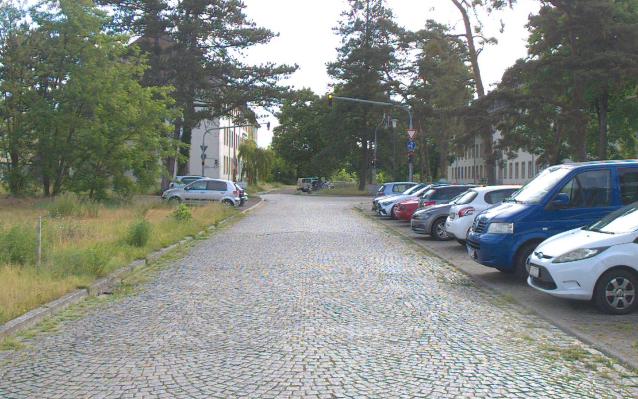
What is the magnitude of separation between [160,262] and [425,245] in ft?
23.0

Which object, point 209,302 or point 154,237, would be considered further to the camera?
point 154,237

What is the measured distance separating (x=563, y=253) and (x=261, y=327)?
170 inches

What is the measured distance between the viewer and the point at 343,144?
75.9 metres

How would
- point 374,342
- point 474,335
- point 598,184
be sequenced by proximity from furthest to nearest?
point 598,184 → point 474,335 → point 374,342

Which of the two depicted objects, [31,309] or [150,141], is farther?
[150,141]

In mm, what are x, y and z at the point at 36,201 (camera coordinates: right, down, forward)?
(-11795, 88, 29961)

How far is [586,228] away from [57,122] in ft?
82.8

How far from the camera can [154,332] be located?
7430 millimetres

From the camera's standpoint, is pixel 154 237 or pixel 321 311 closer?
pixel 321 311

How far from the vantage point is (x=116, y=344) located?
22.7ft

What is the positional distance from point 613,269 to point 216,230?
49.0ft

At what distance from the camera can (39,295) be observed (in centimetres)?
896

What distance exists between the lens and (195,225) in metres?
21.1

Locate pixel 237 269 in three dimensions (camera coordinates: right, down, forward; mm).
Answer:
(-1417, 1162, 12518)

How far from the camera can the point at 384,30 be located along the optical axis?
245 feet

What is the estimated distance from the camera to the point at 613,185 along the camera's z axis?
11578 millimetres

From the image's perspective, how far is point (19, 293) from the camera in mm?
9050

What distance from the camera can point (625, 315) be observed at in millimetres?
8946

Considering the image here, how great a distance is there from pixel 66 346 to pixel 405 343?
129 inches

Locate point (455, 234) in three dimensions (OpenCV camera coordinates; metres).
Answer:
(3.30, 0.79, 17.20)

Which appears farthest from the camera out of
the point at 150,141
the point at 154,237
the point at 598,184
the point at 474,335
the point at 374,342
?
the point at 150,141

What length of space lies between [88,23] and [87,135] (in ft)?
16.4
